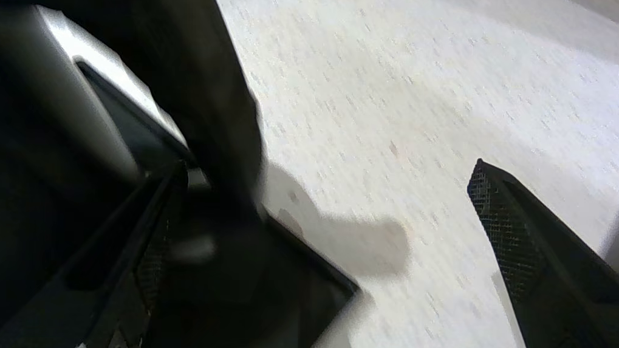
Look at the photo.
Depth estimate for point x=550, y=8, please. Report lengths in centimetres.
36.4 cm

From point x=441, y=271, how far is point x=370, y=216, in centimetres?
5.2 cm

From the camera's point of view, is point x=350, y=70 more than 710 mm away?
no

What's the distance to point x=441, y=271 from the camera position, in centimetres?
22.6 cm

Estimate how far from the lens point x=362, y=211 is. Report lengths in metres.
0.245 m

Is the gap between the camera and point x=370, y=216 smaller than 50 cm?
yes

